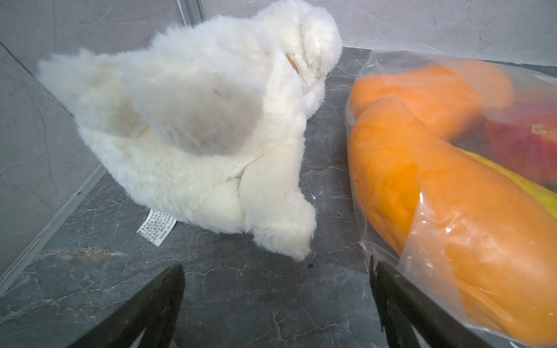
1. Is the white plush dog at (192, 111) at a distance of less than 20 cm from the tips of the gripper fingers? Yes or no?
Yes
